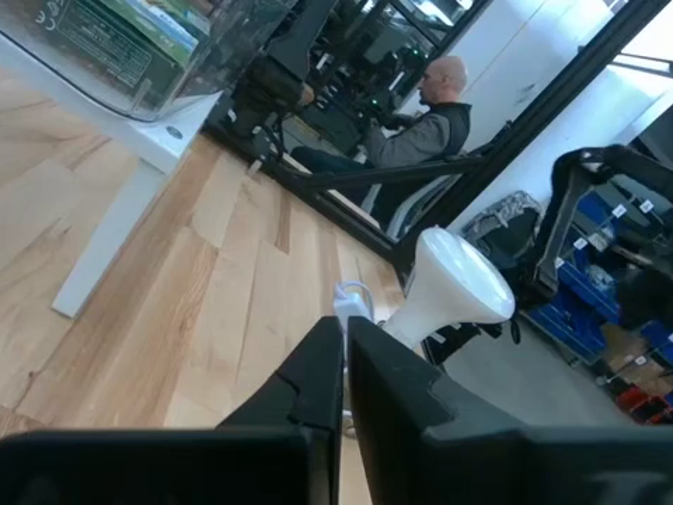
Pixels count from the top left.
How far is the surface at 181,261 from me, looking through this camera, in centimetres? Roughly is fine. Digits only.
41
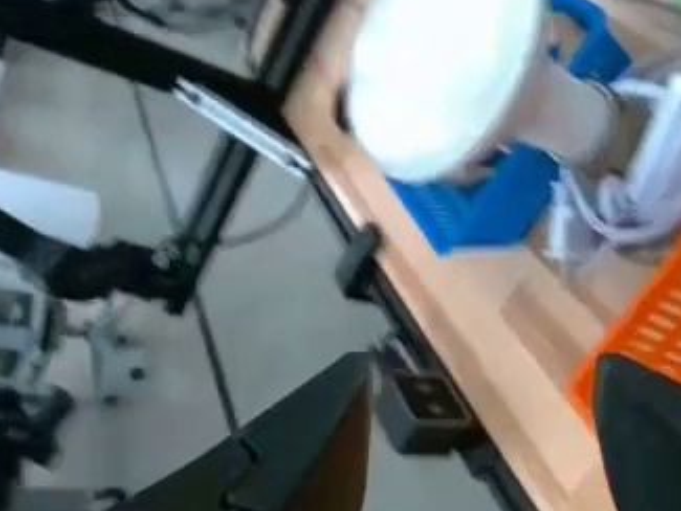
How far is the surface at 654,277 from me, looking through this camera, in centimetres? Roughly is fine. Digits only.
27
